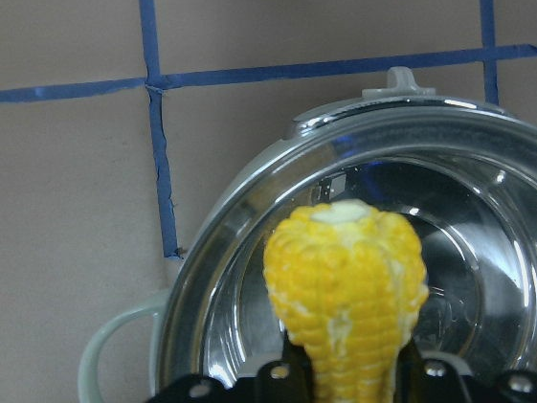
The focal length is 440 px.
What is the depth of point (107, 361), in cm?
31.6
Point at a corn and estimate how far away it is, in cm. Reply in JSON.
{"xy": [346, 269], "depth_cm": 12.0}
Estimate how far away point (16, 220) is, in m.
0.306
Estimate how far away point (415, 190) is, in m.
0.265
